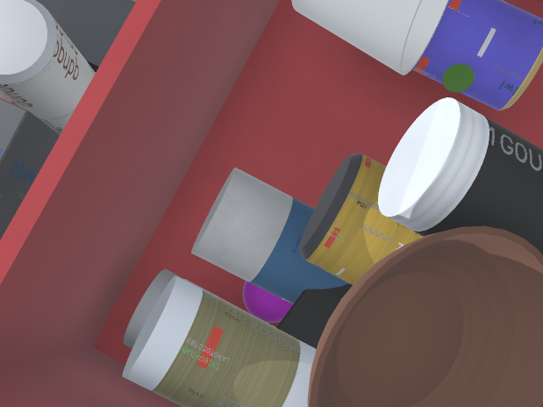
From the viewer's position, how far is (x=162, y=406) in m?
0.40

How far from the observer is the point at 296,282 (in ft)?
1.27

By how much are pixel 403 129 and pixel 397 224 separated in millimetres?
174

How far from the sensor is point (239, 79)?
49.1cm

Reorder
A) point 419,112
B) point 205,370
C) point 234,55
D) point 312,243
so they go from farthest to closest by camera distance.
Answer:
point 419,112 > point 234,55 > point 312,243 > point 205,370

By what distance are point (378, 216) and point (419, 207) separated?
0.178 feet

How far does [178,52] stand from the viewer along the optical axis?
326mm

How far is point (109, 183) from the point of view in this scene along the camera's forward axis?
0.32 meters

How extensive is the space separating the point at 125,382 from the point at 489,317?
229 mm

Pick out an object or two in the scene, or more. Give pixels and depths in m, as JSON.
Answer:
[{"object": "can", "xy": [28, 58], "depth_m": 0.356}, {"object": "bowl", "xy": [445, 332], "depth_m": 0.305}, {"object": "coin", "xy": [458, 78], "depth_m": 0.435}]

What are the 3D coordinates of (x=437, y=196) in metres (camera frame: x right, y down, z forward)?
(0.068, -0.003, 0.269)

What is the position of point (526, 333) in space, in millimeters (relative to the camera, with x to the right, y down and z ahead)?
(116, 59, 301)

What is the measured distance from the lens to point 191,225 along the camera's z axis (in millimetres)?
475

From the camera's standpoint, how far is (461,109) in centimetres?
27.6

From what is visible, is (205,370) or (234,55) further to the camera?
(234,55)

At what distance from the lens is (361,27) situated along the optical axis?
0.38 metres

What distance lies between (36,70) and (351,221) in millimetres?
192
